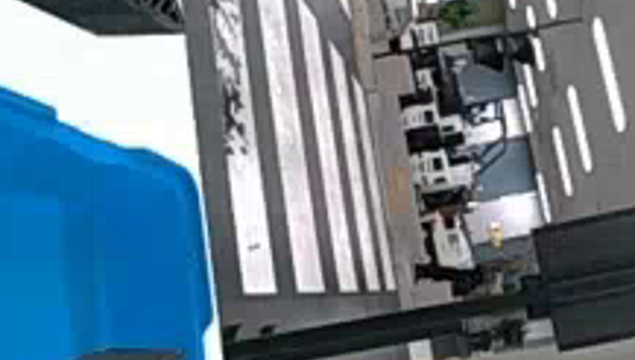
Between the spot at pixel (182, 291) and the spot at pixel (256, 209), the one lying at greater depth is the spot at pixel (256, 209).
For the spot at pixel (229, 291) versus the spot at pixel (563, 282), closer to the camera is the spot at pixel (563, 282).
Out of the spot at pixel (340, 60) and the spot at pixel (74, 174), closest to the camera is the spot at pixel (74, 174).
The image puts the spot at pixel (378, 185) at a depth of 6.92 metres.
